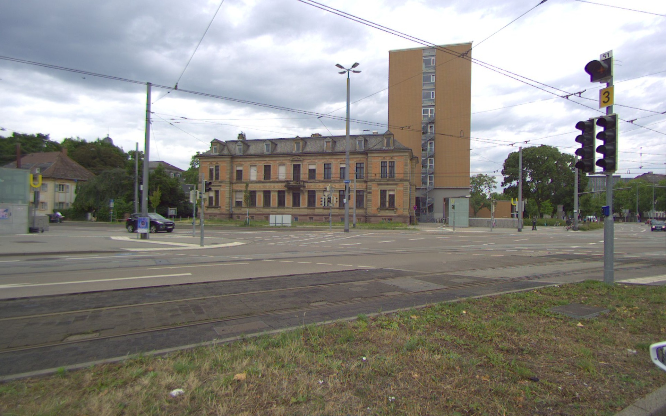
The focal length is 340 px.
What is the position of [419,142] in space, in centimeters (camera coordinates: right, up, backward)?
(1850, 1431, -7488)

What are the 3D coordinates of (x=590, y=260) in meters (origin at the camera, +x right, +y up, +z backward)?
(8.87, -1.67, -11.88)

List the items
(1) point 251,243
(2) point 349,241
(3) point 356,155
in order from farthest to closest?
(3) point 356,155 → (2) point 349,241 → (1) point 251,243

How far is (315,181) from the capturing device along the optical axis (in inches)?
2149

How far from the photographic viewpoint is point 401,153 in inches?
1986

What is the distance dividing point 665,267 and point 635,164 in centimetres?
2240

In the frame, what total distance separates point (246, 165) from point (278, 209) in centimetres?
916

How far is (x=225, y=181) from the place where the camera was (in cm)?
5765

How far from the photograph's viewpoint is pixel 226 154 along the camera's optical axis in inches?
2267

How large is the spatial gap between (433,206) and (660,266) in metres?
67.0

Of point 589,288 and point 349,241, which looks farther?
point 349,241

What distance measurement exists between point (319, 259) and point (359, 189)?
42.5 meters

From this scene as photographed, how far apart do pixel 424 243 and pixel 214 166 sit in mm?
48479

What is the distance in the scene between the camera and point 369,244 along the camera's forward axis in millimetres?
16843

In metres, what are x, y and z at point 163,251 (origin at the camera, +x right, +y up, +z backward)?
(-6.69, -1.54, -13.29)

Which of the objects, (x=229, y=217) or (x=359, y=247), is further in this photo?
(x=229, y=217)

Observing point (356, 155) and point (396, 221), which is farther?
point (356, 155)

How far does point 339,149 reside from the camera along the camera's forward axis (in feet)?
174

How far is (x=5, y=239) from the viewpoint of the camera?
15599 millimetres

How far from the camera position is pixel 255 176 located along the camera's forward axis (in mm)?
57180

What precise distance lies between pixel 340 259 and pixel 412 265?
2.49m

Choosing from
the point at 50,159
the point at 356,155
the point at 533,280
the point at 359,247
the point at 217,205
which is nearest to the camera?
the point at 533,280

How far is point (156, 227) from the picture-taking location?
28.6 m
